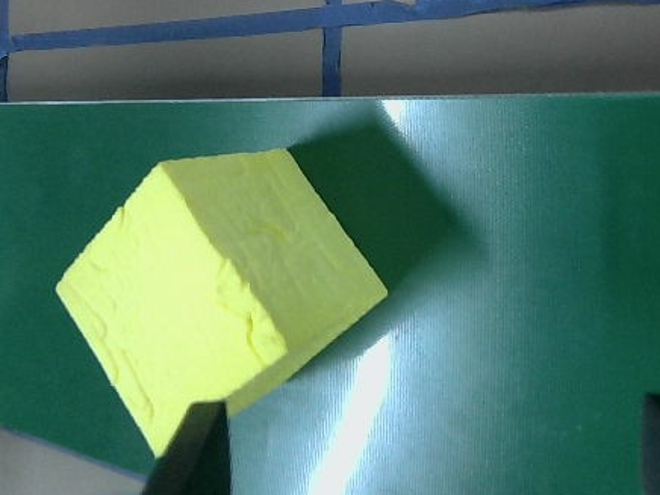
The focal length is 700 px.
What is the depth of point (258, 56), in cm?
33.8
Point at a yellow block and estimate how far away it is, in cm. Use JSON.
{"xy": [224, 291], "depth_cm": 18.8}
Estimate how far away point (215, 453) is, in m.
0.14
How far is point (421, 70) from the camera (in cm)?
29.5
